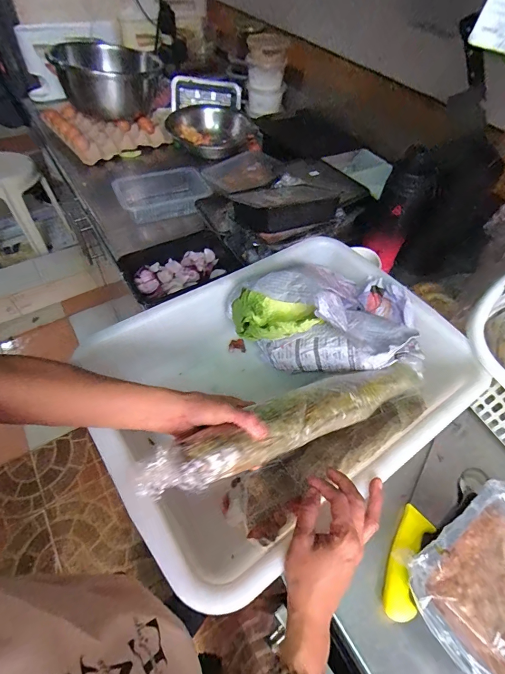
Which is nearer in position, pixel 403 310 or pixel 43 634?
pixel 43 634

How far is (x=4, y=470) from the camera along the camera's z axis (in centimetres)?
119.9

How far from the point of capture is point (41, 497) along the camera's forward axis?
116.8cm

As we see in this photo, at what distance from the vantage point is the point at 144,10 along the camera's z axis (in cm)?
112.6

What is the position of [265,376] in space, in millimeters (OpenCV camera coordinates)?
(23, 69, 611)

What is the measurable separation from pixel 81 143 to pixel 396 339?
0.909 m

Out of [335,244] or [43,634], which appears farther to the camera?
[335,244]

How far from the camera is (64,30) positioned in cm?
106.4

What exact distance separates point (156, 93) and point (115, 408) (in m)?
0.967

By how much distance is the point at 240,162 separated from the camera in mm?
886

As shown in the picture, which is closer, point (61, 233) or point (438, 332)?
point (438, 332)

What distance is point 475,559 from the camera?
16.77 inches

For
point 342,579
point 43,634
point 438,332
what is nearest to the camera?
point 43,634

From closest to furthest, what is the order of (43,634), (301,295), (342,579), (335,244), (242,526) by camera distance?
1. (43,634)
2. (342,579)
3. (242,526)
4. (301,295)
5. (335,244)

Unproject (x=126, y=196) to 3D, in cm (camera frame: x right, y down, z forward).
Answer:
(-30.1, -33.5, 84.7)

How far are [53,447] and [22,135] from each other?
1835 mm

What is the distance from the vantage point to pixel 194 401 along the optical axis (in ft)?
1.283

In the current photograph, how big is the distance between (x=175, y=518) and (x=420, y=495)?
1.111 feet

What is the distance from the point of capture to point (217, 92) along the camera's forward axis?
1.016 metres

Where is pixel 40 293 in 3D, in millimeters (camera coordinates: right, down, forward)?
(-958, -196, 1598)

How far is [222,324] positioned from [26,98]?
108.1 cm

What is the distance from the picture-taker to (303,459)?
1.543ft

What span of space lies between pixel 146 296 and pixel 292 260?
26.7cm
